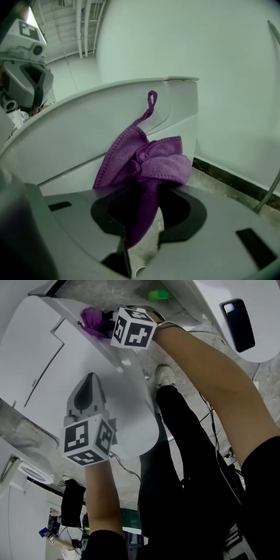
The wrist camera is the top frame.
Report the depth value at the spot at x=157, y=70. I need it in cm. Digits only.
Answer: 49.1
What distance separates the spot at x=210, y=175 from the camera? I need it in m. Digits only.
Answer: 0.400
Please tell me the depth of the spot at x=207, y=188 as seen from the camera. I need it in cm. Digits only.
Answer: 35.0
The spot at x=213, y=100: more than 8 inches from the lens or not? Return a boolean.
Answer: True
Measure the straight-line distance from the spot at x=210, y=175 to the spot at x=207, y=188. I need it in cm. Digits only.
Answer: 10.0
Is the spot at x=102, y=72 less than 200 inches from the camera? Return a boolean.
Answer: True
